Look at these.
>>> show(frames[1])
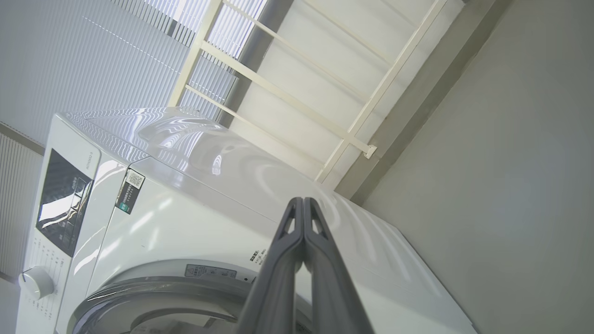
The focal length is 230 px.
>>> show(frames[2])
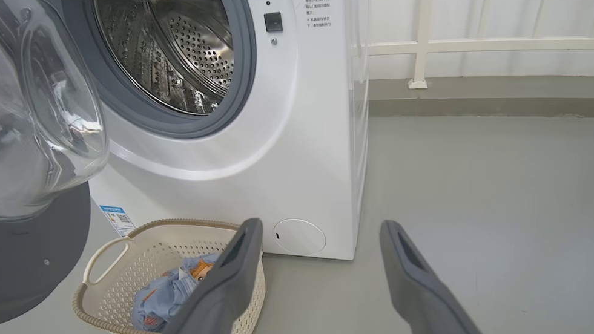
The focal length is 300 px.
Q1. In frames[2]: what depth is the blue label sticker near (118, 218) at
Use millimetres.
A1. 700

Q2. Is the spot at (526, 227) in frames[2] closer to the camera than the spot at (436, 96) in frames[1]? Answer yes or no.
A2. Yes.

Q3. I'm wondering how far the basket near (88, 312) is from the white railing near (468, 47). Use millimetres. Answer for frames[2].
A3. 1309

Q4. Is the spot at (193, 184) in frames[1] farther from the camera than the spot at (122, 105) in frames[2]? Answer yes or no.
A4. No.

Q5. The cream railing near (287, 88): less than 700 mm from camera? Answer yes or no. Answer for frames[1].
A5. No.

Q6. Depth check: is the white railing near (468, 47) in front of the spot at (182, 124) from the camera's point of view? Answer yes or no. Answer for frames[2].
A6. No.

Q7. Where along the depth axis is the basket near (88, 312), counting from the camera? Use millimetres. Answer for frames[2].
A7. 463

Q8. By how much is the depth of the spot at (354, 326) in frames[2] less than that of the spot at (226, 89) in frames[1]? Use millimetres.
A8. 573

